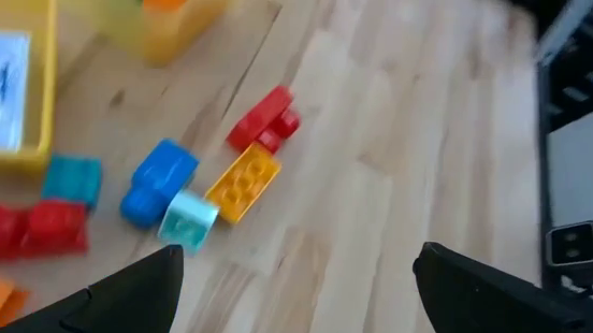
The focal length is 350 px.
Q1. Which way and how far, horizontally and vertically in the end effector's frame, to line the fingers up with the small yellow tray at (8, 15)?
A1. left: 21.1 cm, up: 9.6 cm

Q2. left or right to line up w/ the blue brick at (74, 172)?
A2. left

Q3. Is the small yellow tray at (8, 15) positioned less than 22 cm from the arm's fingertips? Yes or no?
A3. no

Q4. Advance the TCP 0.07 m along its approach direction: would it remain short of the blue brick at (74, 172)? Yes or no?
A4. yes

